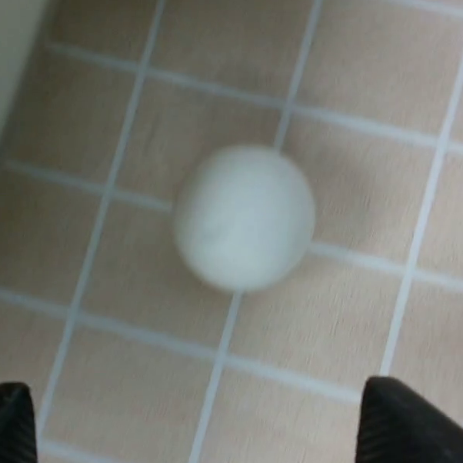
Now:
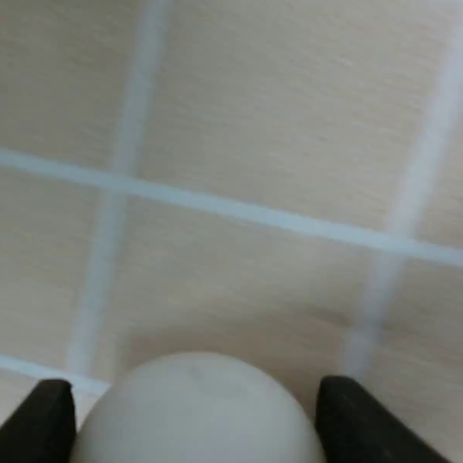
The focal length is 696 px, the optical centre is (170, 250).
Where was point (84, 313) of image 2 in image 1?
[197, 432]
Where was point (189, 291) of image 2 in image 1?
[263, 420]
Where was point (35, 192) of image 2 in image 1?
[176, 356]
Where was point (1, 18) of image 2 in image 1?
[170, 260]
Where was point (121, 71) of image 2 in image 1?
[234, 292]
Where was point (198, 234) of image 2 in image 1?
[270, 385]
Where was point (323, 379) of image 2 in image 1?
on the gripper
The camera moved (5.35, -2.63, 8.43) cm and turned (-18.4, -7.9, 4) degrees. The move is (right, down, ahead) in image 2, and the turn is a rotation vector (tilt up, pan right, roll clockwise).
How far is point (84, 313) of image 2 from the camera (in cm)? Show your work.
In image 1: (197, 432)
Lens distortion: small
Corrected for the turn = (197, 432) rotated by (18.4, 7.9, -4) degrees = (297, 200)
Disparity in x = 297 - 84 = 213 px
Pixels from centre = 297 - 170 = 127 px
Depth = (focal length * move right - pixels from centre * move ahead) / disparity = (696 * 5.35 - 127 * 8.43) / 213 = (3723.6 - 1070.61) / 213 = 2652.99 / 213 = 12.5 cm
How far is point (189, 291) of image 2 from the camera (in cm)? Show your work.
In image 1: (263, 420)
Lens distortion: small
Corrected for the turn = (263, 420) rotated by (18.4, 7.9, -4) degrees = (364, 184)
Disparity in x = 364 - 189 = 175 px
Pixels from centre = 364 - 170 = 194 px
Depth = (focal length * move right - pixels from centre * move ahead) / disparity = (696 * 5.35 - 194 * 8.43) / 175 = (3723.6 - 1635.42) / 175 = 2088.18 / 175 = 11.9 cm
